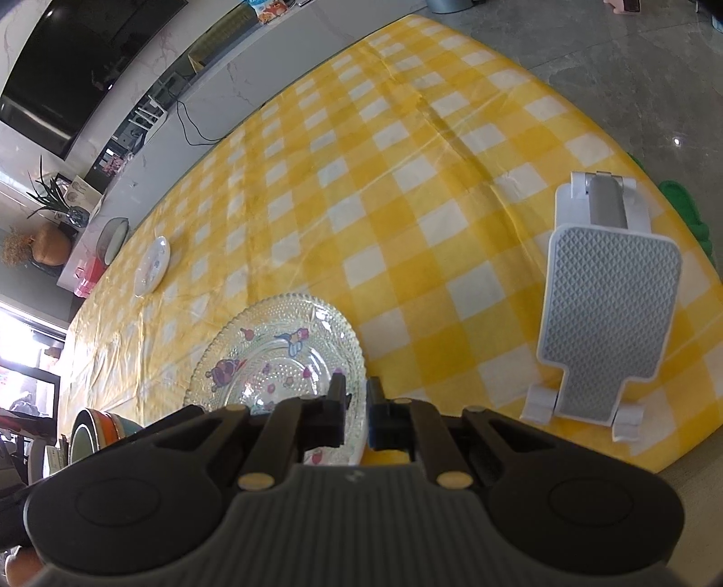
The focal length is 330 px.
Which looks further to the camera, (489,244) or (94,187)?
(94,187)

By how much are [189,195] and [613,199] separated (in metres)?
0.531

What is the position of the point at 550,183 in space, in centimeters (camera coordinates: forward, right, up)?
(18.7, 12.8, 8.0)

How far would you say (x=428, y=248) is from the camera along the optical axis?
0.220 meters

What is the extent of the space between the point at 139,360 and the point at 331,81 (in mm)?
446

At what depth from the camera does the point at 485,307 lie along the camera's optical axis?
187mm

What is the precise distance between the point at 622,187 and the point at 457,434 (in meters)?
0.170

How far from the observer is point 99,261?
1.799 meters

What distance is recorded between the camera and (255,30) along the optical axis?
1211 mm

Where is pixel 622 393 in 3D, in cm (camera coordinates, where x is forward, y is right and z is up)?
(12.6, 13.4, -4.5)

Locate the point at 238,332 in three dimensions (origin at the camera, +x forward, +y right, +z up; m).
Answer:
(0.197, -0.072, -0.017)

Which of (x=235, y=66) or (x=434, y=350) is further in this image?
(x=235, y=66)

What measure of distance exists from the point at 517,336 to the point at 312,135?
0.300 metres

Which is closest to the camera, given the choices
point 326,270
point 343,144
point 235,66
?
point 326,270

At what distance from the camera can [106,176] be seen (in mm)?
1654

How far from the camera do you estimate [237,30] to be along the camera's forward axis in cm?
122.9

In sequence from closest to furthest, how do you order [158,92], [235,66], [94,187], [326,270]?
[326,270] < [235,66] < [158,92] < [94,187]

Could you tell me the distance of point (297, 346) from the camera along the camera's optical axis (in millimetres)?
178

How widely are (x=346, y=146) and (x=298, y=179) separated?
58 millimetres

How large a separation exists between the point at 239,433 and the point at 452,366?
0.137 m

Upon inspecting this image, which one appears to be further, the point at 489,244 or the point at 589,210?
the point at 489,244

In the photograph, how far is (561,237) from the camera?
0.119 m

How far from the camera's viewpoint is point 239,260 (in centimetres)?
32.5
